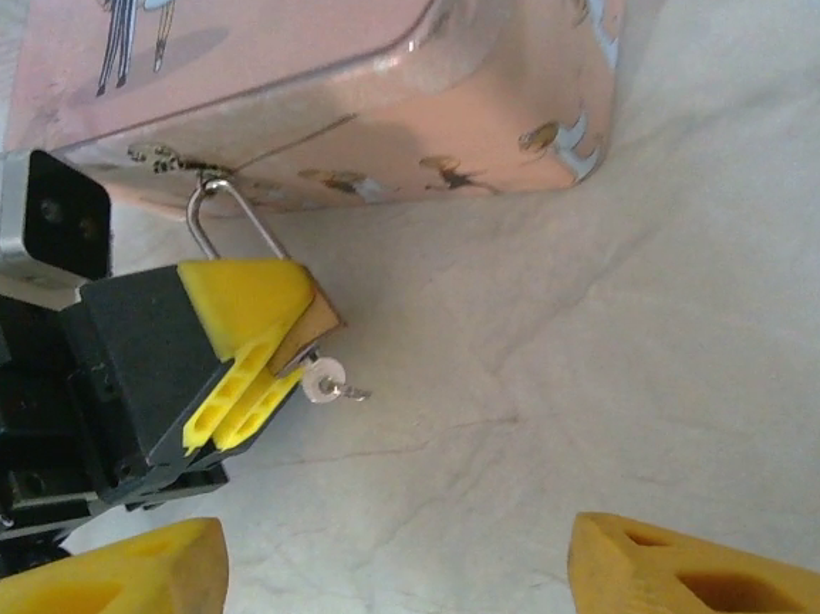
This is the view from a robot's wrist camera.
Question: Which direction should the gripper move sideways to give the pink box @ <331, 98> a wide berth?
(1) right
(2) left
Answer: (1)

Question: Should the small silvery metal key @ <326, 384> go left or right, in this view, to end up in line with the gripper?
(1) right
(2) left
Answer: (1)

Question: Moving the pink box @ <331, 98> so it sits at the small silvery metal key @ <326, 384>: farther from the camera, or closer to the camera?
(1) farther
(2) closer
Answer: (1)

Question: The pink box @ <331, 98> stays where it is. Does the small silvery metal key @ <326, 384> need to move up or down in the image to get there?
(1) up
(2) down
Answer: (1)

